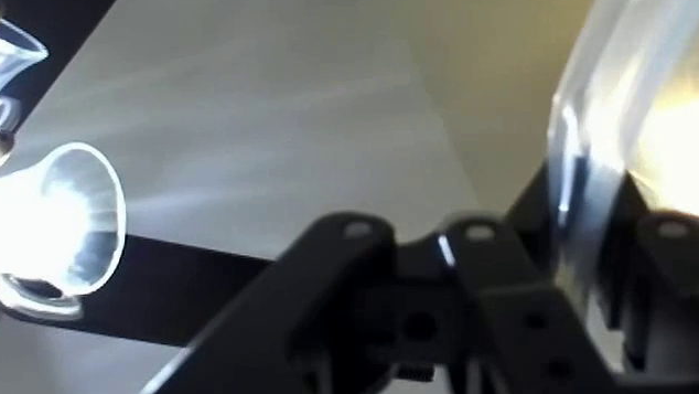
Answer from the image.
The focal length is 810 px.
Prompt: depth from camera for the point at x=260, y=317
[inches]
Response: 4.2 in

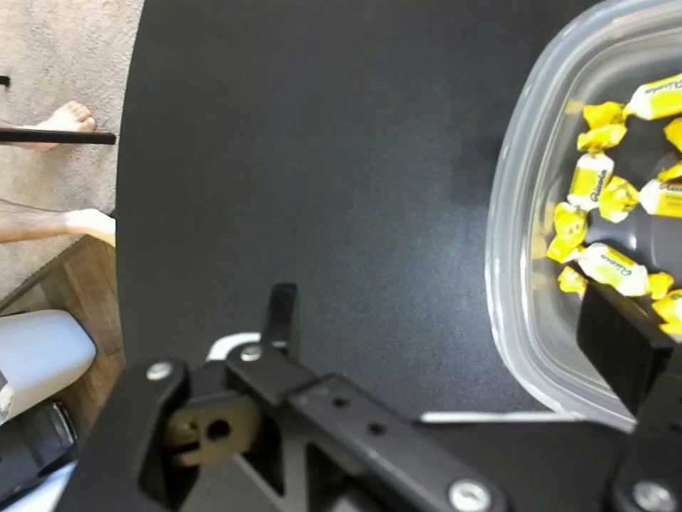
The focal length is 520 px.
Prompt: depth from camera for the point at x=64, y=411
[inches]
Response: 73.1 in

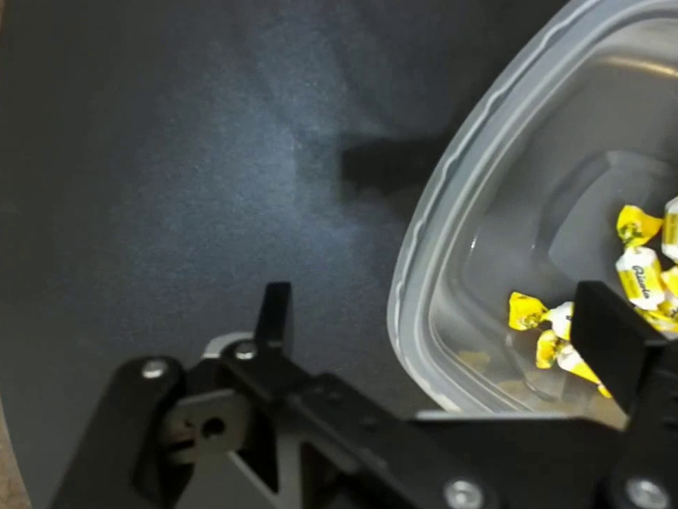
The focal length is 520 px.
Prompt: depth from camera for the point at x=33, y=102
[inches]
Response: 9.6 in

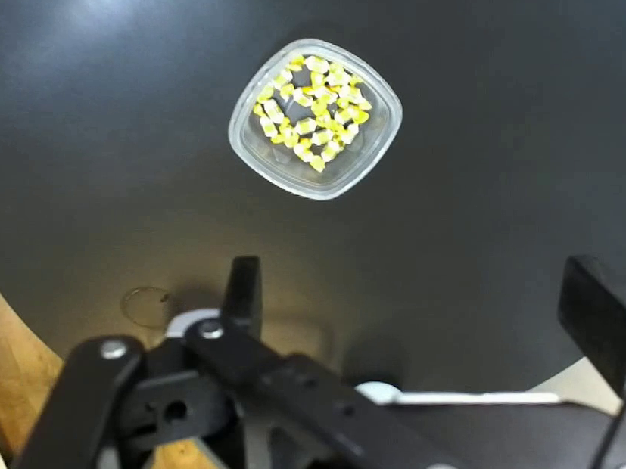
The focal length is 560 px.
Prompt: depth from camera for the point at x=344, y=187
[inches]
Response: 28.7 in

